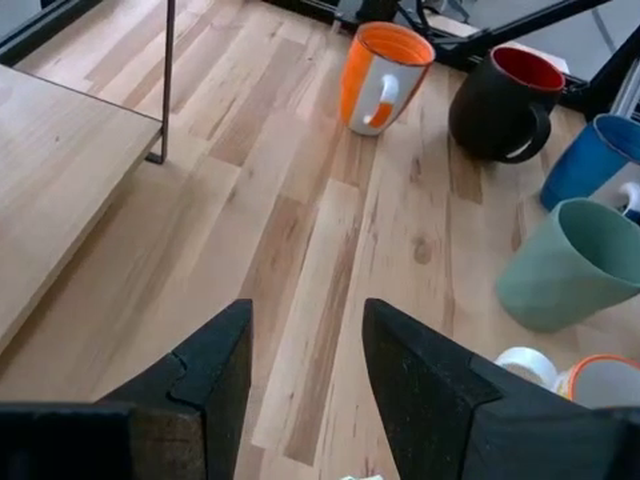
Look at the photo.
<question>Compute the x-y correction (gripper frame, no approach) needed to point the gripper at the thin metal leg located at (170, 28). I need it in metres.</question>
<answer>left: 0.087 metres, then up: 0.095 metres</answer>
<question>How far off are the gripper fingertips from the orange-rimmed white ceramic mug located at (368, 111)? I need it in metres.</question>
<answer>about 0.408 metres</answer>
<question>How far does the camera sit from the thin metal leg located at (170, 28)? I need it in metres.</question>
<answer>about 0.311 metres</answer>
